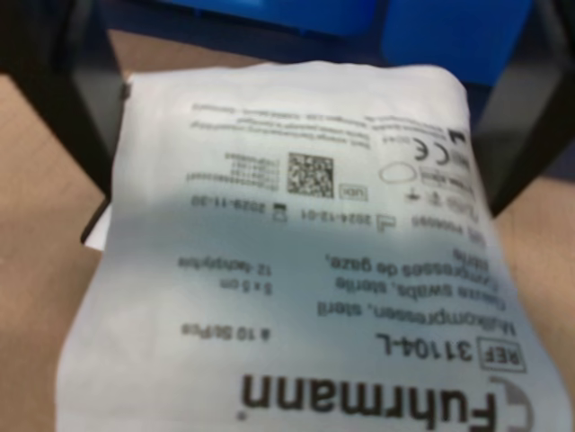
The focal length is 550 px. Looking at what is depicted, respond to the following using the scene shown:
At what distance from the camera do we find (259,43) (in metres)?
0.178

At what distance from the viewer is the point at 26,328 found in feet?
0.341

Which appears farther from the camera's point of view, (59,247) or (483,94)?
(483,94)

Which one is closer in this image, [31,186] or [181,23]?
[31,186]

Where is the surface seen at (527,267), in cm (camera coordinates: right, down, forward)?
(5.3, 1.2, 12.6)

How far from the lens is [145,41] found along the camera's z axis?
173 millimetres

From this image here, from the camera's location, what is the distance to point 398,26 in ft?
0.466

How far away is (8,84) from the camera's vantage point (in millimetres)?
154

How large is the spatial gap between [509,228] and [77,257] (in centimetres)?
9.9

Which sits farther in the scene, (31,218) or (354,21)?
(354,21)

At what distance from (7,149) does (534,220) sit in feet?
0.422

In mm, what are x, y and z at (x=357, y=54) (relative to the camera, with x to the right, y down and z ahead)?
(21, -51, 176)

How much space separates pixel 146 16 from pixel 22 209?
88 mm

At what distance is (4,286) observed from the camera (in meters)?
0.110

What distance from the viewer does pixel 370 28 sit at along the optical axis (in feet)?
0.543

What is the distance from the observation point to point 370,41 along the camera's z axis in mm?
181

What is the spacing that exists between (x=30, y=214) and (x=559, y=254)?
12.0 cm
